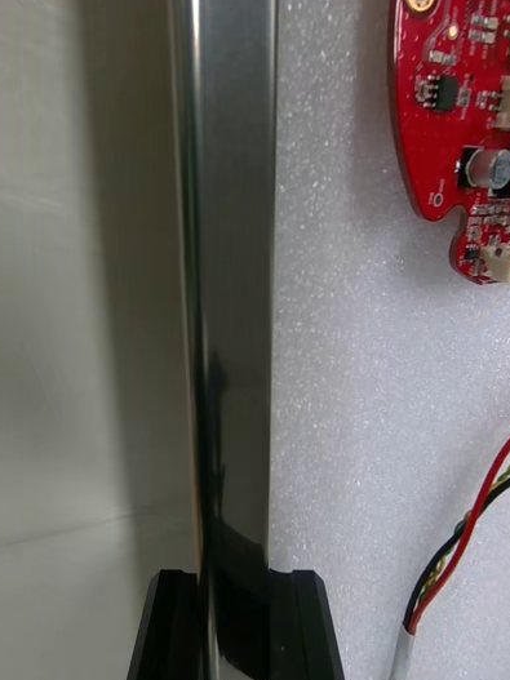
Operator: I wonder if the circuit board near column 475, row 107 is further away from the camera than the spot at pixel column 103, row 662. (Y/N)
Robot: N
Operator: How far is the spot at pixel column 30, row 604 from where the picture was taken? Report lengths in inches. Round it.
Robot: 4
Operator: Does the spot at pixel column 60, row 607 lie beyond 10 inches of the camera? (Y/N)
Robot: N
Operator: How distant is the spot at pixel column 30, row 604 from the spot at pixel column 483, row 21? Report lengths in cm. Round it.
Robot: 16
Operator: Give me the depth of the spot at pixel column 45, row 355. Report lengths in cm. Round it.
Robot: 9
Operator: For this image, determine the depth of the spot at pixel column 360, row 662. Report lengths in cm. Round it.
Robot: 18
